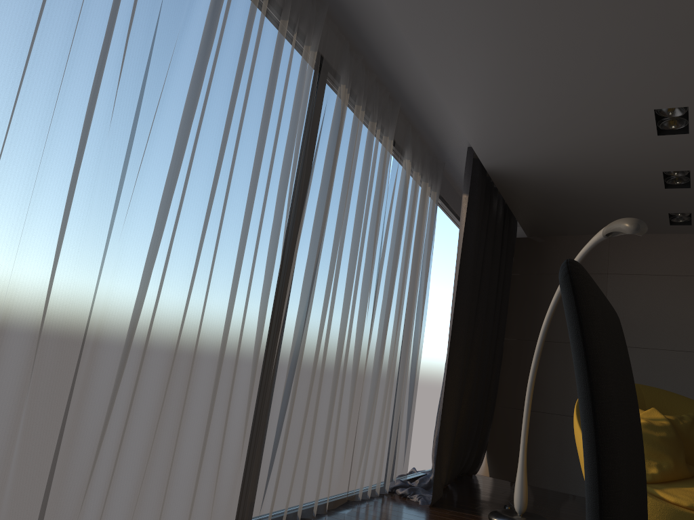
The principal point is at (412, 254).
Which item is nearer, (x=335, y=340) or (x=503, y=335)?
(x=335, y=340)

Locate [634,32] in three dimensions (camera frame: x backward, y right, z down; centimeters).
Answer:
(-277, 103, -103)

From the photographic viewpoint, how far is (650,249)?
18.7 feet

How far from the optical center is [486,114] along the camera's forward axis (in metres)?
3.76

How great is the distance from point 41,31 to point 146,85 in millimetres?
372

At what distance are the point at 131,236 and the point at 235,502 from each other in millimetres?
1317

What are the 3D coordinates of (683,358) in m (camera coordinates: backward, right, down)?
(-5.36, 2.43, 0.94)

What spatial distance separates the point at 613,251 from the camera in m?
5.86

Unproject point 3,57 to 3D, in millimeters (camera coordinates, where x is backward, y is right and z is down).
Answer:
(-1600, -1099, -529)

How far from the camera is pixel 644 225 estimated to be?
2.96m

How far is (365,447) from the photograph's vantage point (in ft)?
13.0

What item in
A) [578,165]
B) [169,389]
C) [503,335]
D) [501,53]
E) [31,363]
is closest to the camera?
[31,363]

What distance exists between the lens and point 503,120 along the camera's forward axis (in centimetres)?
380

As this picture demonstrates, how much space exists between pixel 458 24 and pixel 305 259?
4.60 feet

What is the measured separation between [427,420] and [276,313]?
290 cm

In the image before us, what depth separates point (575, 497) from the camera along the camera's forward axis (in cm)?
533

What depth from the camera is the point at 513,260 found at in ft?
21.1

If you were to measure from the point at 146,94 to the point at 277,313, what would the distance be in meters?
1.21

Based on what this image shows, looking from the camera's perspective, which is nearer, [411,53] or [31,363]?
[31,363]

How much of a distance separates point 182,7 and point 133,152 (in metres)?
0.61

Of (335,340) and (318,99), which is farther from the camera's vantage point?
(335,340)

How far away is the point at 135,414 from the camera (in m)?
2.13

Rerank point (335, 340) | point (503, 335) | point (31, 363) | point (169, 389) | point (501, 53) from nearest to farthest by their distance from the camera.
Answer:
1. point (31, 363)
2. point (169, 389)
3. point (501, 53)
4. point (335, 340)
5. point (503, 335)
